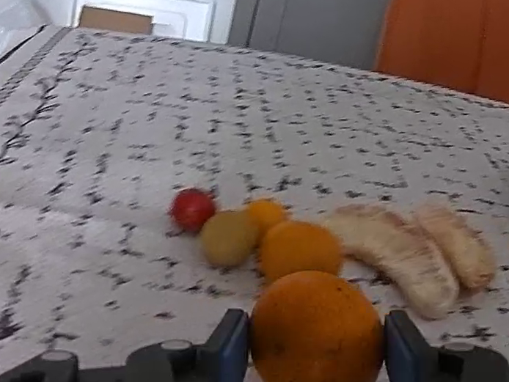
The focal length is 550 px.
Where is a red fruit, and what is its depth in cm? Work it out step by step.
Position in the image: (191, 208)
Endpoints: (175, 226), (207, 191)
Apparent span = sqrt((207 - 175)^2 + (226 - 191)^2) = 47 px
Physical span ≈ 2.4 cm
Distance = focal length * physical span / apparent span = 550 * 2.4 / 47 = 28.1 cm
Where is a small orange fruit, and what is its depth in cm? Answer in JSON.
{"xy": [268, 213], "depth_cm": 27.8}
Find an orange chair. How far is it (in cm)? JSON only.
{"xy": [487, 41], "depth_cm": 93.3}
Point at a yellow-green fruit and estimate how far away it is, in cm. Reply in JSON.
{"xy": [228, 237], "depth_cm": 25.4}
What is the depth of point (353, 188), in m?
0.358
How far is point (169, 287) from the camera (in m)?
0.238
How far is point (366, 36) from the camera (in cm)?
183.5
